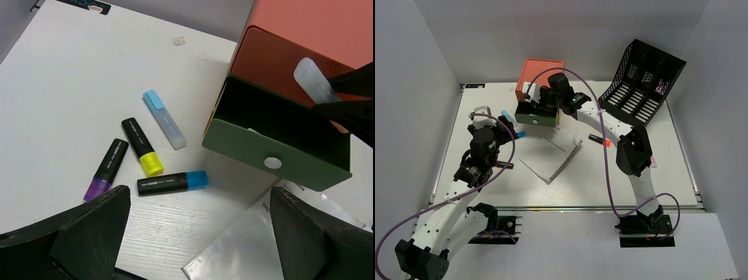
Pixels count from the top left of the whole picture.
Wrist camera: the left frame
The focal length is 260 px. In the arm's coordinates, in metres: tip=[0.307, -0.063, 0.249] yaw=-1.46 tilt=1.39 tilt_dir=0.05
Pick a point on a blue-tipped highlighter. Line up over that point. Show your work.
Blue-tipped highlighter: pixel (171, 182)
Spot straight below the gripper: (157, 256)
Gap right in the picture ≈ 0.011 m
Gap up in the picture ≈ 0.102 m
Picture right, in the arm's axes = (cos(yaw), sin(yaw)) = (cos(-1.46), sin(-1.46)) = (0.111, -0.994)
Picture up, in the arm's axes = (-sin(yaw), cos(yaw)) = (0.994, 0.111)
Move = gap right × picture right + gap up × picture up = 0.011 × (0.111, -0.994) + 0.102 × (0.994, 0.111) = (0.103, 0.000) m
New position = tip + move = (0.307, -0.063) + (0.103, 0.000) = (0.410, -0.063) m
Length of the move = √(0.103² + 0.000²) = 0.103 m
Lined up before moving (within 0.02 m)? 0.103 ≥ 0.02, so no
